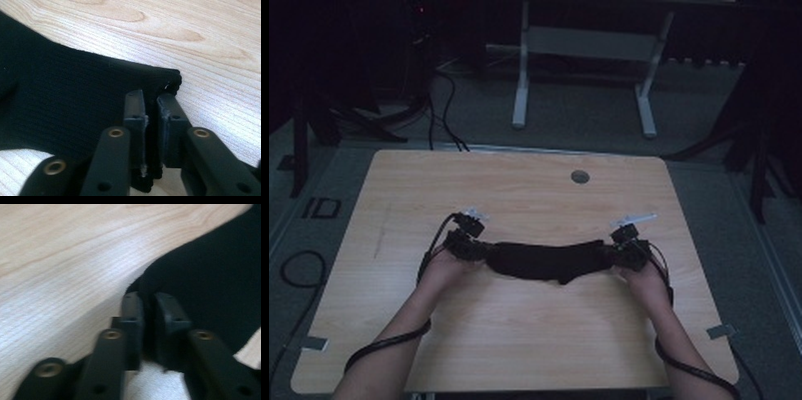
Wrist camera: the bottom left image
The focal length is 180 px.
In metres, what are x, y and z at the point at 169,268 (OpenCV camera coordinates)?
(0.026, -0.023, 0.120)

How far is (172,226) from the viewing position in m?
0.151

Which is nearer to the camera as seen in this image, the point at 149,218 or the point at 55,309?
the point at 55,309

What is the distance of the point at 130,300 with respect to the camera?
9.4 cm

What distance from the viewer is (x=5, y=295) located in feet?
0.346

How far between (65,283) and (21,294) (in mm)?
27

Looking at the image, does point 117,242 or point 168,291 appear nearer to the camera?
point 168,291

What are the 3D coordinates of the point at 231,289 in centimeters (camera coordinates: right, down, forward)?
(7.3, -0.9, 12.8)

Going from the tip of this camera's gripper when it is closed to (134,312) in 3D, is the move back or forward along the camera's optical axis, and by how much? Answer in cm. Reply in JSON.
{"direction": "back", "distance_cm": 3.1}

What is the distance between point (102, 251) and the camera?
0.423ft

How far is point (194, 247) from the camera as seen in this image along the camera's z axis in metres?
0.137

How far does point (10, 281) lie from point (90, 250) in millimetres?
55

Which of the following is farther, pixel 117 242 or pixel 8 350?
pixel 117 242

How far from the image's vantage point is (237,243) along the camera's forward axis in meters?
0.155

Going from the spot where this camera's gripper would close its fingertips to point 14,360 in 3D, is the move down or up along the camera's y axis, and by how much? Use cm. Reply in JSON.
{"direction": "down", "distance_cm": 2.4}

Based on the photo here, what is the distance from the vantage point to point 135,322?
0.077m

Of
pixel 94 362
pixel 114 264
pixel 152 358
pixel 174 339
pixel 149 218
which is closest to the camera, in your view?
pixel 94 362

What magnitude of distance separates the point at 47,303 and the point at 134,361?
0.067 metres

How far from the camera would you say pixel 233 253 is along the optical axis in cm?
14.8

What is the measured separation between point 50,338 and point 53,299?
0.96 inches

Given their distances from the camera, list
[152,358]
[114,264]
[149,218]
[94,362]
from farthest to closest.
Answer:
[149,218], [114,264], [152,358], [94,362]

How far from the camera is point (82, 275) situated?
12.0cm

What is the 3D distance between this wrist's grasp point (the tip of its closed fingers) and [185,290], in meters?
0.031

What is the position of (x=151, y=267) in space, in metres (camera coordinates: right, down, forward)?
(0.014, -0.023, 0.120)

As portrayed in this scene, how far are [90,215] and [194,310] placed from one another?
10.5 cm

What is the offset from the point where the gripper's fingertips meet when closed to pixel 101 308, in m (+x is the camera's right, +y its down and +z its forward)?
(-0.029, -0.004, 0.002)

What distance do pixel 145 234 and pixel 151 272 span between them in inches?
1.74
